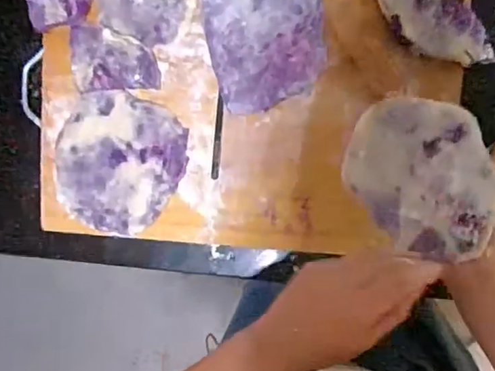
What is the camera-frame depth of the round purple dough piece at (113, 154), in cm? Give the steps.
Edge pixels: (120, 90), (120, 235)
Physical size across the line of sight ~ 15.2 cm
Apparent size = 235 - 90 = 145 px
Focal length ~ 510 px
Depth = focal length * physical size / apparent size = 510 * 15.2 / 145 = 53.5 cm
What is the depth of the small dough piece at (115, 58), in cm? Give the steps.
Edge pixels: (71, 62), (157, 63)
Physical size across the line of sight ~ 8.6 cm
Apparent size = sqrt((157 - 71)**2 + (63 - 62)**2) = 86 px
Depth = focal length * physical size / apparent size = 510 * 8.6 / 86 = 51.0 cm
